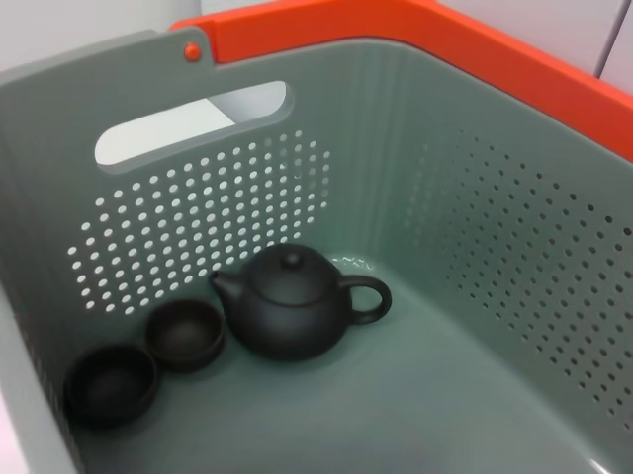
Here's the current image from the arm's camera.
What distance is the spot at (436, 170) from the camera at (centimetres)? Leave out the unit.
34.5

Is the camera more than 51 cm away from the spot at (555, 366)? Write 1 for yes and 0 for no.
0

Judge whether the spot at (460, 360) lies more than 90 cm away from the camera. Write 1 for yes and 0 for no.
0

